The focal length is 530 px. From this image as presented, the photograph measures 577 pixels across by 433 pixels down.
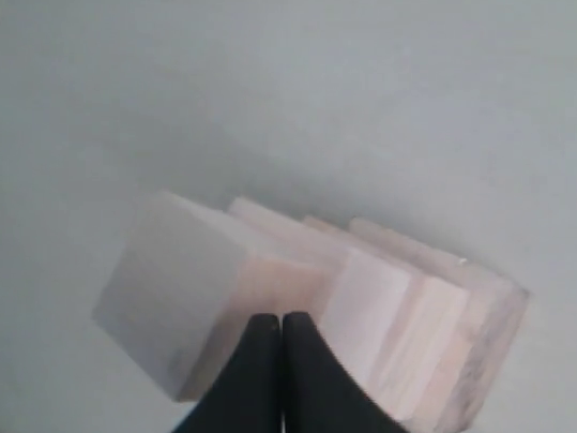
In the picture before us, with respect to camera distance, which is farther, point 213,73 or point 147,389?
point 213,73

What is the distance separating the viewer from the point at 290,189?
0.399m

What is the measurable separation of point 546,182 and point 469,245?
55mm

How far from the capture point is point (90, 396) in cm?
46.2

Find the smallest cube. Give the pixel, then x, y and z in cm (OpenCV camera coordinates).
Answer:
(163, 293), at (-3.2, 1.9, 13.3)

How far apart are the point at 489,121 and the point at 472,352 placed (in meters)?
0.157

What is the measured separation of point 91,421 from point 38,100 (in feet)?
1.252

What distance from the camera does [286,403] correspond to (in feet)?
0.338

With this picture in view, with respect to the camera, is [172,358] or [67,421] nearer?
[172,358]

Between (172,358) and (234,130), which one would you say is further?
(234,130)

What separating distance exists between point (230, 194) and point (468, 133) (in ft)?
0.620

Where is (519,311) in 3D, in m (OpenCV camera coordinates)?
(0.123, 0.050, 0.288)

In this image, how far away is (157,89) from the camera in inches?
20.07

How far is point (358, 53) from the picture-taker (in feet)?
1.295

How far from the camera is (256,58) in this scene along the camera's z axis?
1.476 ft

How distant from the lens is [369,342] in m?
0.183

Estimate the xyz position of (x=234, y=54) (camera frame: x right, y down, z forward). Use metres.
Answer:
(-0.047, -0.144, 0.464)

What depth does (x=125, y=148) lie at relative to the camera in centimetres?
51.6
